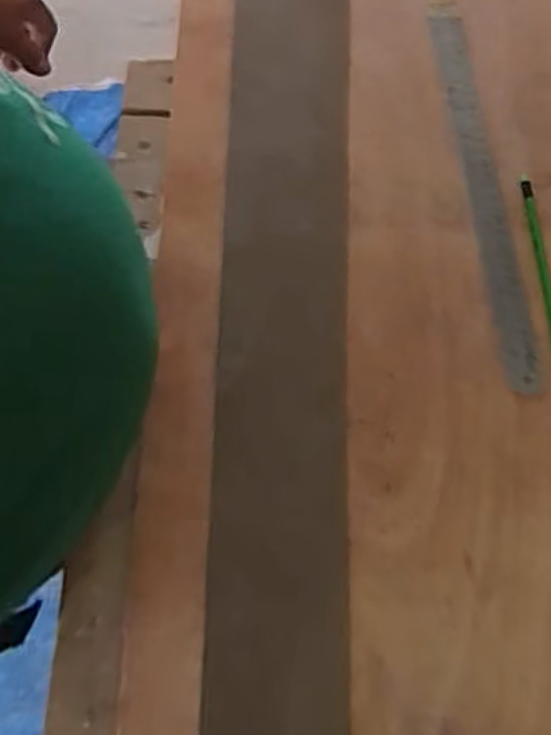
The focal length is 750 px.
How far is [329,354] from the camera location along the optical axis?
580 mm

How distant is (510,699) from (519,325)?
248mm

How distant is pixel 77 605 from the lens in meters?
0.585

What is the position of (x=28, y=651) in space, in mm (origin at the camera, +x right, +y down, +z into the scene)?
(-377, 419, 1333)

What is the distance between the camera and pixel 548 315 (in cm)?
56.7

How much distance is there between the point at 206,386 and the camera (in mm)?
581

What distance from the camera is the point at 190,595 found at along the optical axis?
0.569 meters

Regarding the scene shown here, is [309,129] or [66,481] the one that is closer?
[66,481]

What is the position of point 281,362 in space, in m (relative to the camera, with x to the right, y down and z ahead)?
(0.006, -0.009, 0.584)

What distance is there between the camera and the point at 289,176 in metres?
0.591

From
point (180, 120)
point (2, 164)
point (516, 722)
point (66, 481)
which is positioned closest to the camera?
point (2, 164)

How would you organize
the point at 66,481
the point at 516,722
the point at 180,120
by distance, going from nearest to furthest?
the point at 66,481 < the point at 516,722 < the point at 180,120

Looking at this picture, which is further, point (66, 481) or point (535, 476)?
point (535, 476)

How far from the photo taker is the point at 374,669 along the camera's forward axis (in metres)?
0.559

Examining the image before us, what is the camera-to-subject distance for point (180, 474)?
570 millimetres

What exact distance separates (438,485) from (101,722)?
0.902ft

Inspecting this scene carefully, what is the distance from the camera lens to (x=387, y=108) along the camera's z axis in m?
0.592

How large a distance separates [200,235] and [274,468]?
0.186 metres

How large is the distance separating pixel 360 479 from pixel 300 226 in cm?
19.5

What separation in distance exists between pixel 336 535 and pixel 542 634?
0.502 feet

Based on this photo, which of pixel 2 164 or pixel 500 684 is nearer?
pixel 2 164

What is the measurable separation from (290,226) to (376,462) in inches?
7.48

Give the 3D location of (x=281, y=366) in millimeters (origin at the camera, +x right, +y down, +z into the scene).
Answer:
(6, -6, 584)
